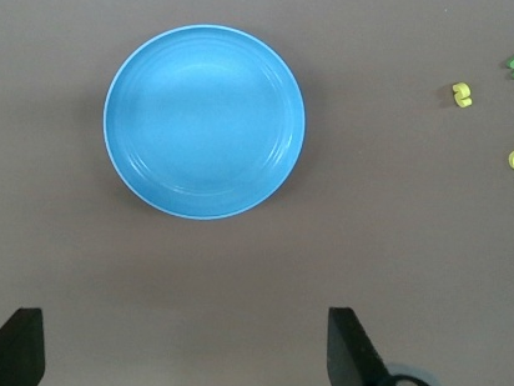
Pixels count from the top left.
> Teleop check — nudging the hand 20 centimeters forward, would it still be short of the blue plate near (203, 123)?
Yes
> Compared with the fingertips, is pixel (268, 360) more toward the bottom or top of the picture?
Bottom
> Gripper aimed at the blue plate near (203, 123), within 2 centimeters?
No
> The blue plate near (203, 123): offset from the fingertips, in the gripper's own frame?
Left by 0.4 centimeters, up by 4.6 centimeters and forward by 33.1 centimeters
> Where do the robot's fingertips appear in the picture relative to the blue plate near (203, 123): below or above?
Below
